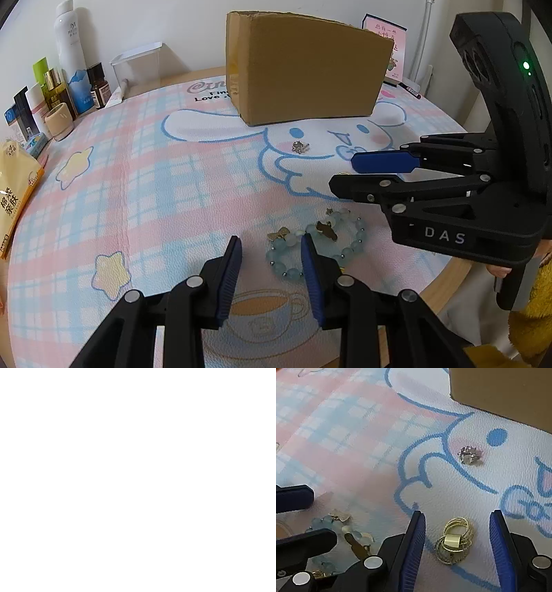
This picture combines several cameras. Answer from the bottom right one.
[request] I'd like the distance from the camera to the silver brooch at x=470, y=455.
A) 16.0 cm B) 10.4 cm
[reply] A)
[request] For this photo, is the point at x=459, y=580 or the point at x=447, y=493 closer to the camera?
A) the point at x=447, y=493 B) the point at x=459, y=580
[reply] B)
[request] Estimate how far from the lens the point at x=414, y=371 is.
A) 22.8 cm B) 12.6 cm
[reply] A)
